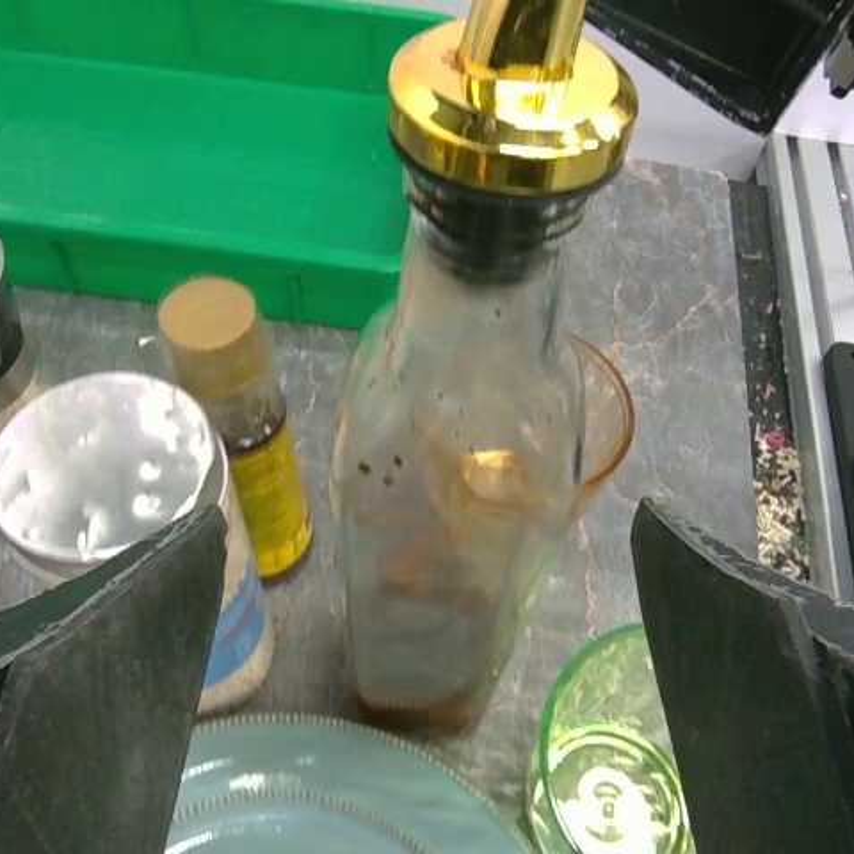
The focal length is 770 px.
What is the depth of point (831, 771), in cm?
7.5
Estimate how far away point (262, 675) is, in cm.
30.5
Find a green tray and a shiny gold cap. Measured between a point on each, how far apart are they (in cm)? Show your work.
Green tray: at (148, 132), depth ≈ 50.7 cm
Shiny gold cap: at (515, 102), depth ≈ 9.9 cm
Offset across the image ≈ 25.5 cm
Depth offset = 50.7 − 9.9 = 40.8 cm
Total distance = √(offset across the image² + depth offset²) = √(25.5² + 40.8²) = 48.1 cm
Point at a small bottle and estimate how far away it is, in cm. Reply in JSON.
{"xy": [210, 324], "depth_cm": 22.0}
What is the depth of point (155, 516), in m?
0.187
